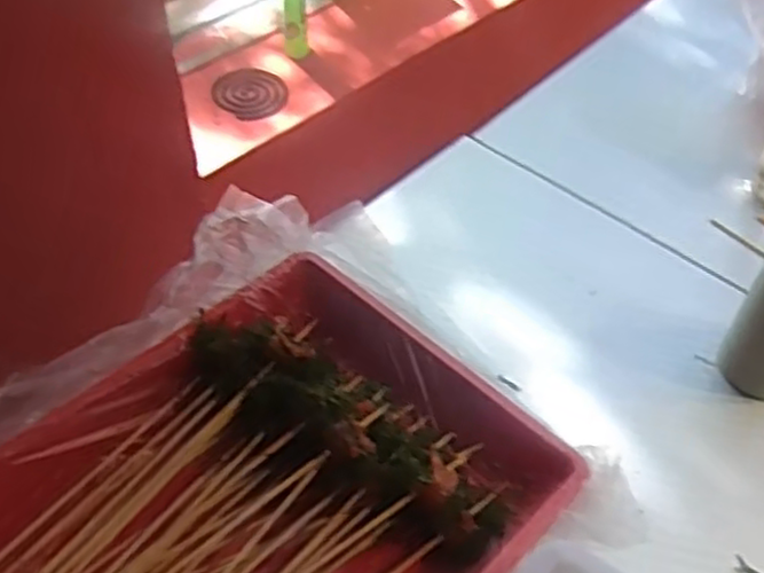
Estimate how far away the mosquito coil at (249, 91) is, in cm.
123.3
